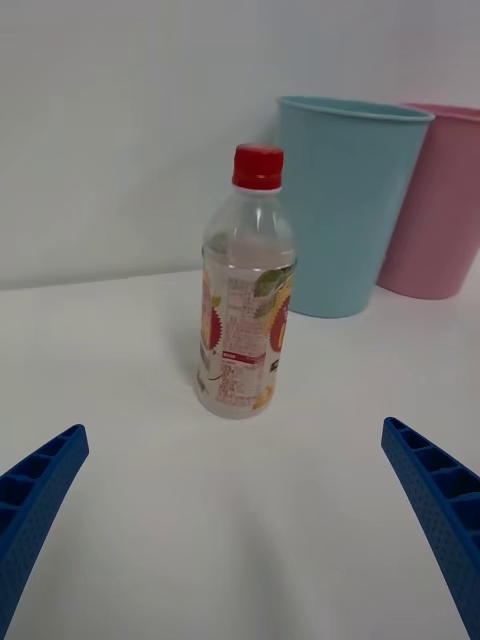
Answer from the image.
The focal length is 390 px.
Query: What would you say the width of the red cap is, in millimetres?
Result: 30 millimeters, roughly.
